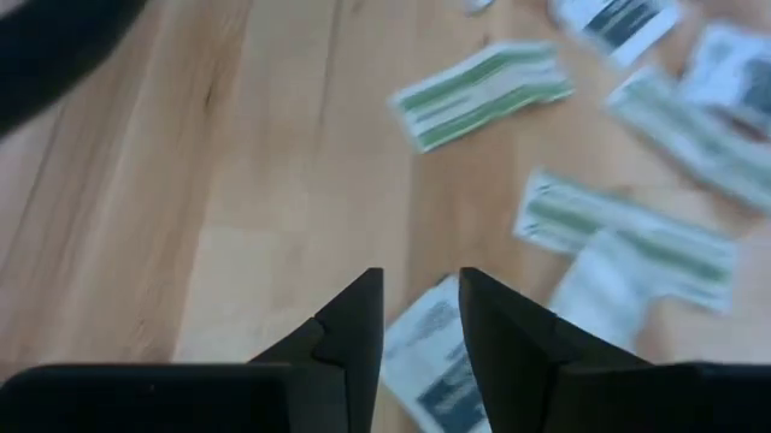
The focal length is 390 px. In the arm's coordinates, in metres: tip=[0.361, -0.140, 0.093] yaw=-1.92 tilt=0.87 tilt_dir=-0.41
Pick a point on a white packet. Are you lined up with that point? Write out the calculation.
White packet: pixel (425, 361)
Spot straight below the gripper: (407, 329)
Offset right in the picture: about 0.006 m
Offset up in the picture: about -0.012 m
Picture right, in the arm's axes = (cos(yaw), sin(yaw)) = (cos(-1.92), sin(-1.92)) = (-0.342, -0.940)
Picture up, in the arm's axes = (-sin(yaw), cos(yaw)) = (0.940, -0.342)
Move = offset right * picture right + offset up * picture up = 0.006 * (-0.342, -0.940) + (-0.012) * (0.940, -0.342) = (-0.013, -0.002) m
New position = tip + move = (0.361, -0.140) + (-0.013, -0.002) = (0.348, -0.142) m
Length of the move = sqrt((-0.013)^2 + (-0.002)^2) = 0.013 m
Lined up (within 0.02 m)? 0.013 < 0.02, so yes
